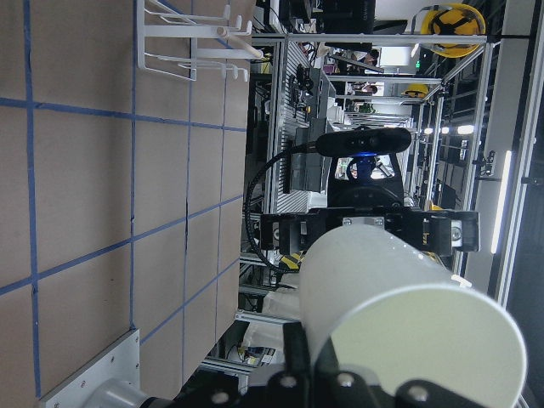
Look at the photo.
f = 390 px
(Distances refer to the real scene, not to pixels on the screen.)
[INFO] Distance (the point at (168,363), the point at (376,181)): 869 mm
[INFO] which farther the point at (202,297) vs the point at (376,181): the point at (202,297)
[INFO] the point at (43,30) z-depth: 527 mm
[INFO] farther one between the point at (168,363) and the point at (104,16): the point at (168,363)
[INFO] estimated depth of the point at (329,280): 148 mm
